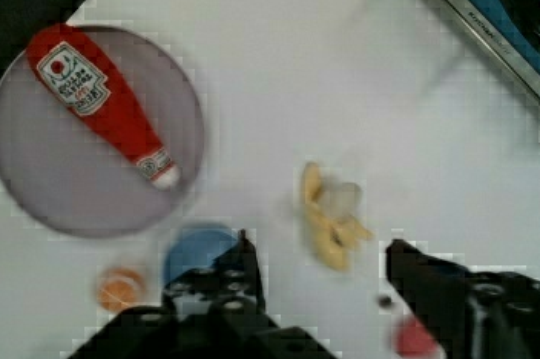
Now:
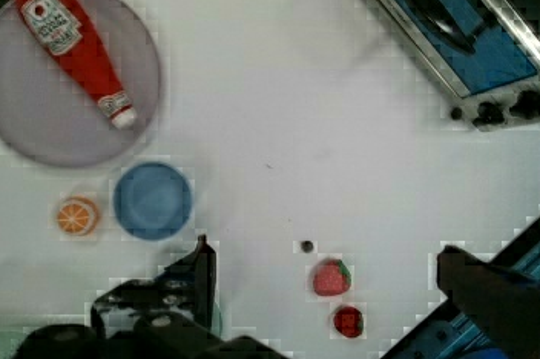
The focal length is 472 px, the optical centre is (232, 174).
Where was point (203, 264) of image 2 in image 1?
on the gripper
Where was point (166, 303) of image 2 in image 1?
on the gripper
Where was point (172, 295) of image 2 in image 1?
on the gripper
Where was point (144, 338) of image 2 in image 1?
on the gripper
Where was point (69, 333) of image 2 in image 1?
on the gripper
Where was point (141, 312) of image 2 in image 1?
on the gripper
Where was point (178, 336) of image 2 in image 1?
on the gripper
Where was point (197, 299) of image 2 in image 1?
on the gripper
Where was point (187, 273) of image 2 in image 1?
on the gripper
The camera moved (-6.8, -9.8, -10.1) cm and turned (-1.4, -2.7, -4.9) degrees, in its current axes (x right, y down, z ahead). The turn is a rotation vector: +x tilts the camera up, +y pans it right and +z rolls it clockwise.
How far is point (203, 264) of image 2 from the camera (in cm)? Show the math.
Match in image 1: it moves with the camera, so can't triangulate
Depth ≈ 13.8 cm
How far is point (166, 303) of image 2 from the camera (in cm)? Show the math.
Match in image 1: it moves with the camera, so can't triangulate
Depth ≈ 11.4 cm
